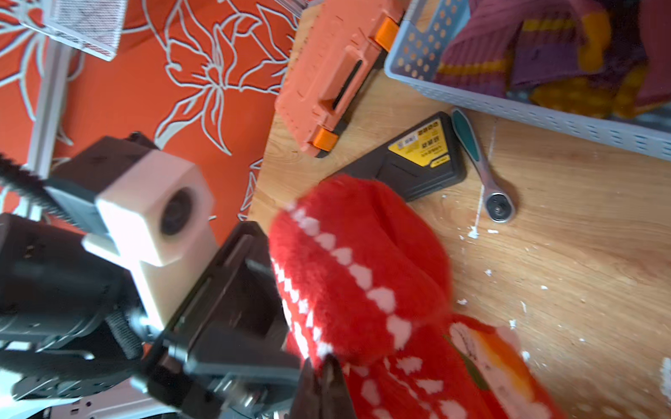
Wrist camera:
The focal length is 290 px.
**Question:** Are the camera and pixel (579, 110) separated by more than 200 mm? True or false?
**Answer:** true

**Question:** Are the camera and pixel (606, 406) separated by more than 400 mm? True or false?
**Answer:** false

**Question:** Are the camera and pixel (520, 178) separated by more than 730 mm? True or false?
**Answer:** false

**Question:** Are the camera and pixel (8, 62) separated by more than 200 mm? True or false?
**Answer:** true

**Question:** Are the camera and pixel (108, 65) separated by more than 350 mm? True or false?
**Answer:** true

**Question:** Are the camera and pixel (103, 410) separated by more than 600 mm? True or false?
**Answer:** false

